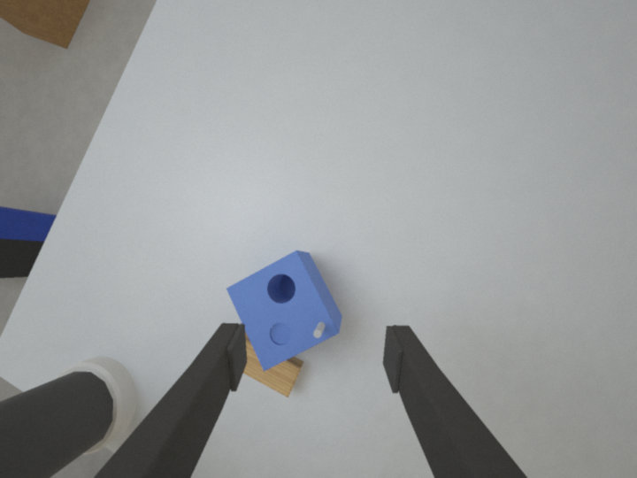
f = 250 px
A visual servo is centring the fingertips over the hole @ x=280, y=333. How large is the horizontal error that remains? roughly 1.7 inches
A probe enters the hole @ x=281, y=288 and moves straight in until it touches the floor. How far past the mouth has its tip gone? roughly 1.4 inches
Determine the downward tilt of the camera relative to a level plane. roughly 81°
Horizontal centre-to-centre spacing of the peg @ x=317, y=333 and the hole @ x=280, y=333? roughly 1.3 inches
